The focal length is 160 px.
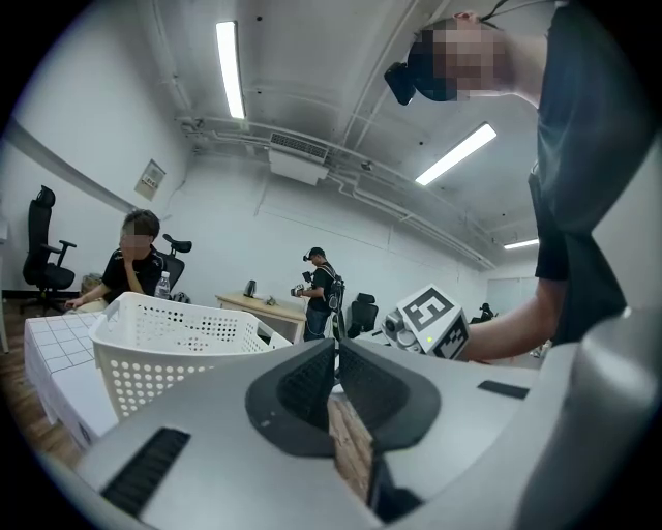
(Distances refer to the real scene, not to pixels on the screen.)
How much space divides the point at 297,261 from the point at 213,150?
3.110 meters

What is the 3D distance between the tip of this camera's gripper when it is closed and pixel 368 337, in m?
0.130

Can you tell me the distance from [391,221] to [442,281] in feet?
6.633

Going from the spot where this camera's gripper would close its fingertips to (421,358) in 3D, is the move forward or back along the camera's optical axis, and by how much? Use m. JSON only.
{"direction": "back", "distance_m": 0.044}

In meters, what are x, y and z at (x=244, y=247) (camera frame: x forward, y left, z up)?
(2.563, 1.563, 0.288)

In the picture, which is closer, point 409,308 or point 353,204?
point 409,308

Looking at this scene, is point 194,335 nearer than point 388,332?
No

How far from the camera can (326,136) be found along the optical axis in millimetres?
2226

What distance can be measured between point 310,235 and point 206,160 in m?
2.929

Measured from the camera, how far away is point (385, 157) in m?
2.466

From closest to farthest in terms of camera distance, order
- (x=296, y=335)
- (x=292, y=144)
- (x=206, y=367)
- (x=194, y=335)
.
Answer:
(x=206, y=367)
(x=194, y=335)
(x=296, y=335)
(x=292, y=144)

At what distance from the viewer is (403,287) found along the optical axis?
3185 millimetres

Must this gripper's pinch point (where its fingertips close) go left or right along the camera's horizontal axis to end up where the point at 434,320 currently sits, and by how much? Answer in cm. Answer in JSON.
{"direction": "right", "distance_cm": 10.9}

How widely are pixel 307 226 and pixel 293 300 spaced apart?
139.2cm

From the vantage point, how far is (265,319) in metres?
1.998

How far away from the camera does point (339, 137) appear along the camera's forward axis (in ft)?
7.202

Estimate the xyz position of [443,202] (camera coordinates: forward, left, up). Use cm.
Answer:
(308.5, -261.0, 145.5)

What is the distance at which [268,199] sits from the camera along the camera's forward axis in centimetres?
273.0

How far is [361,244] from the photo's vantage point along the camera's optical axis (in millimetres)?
3055

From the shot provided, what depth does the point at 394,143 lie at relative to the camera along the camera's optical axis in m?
2.129

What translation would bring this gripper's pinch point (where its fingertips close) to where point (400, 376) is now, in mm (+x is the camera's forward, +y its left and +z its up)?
(-56, -21, 6)

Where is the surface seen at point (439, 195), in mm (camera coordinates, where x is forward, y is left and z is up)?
(2911, -2372, 1535)

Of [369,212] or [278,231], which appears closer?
[278,231]

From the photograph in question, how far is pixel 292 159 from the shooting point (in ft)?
7.337

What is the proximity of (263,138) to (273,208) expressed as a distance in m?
1.307

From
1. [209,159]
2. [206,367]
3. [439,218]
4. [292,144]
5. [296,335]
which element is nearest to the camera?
[206,367]

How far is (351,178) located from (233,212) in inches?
90.04
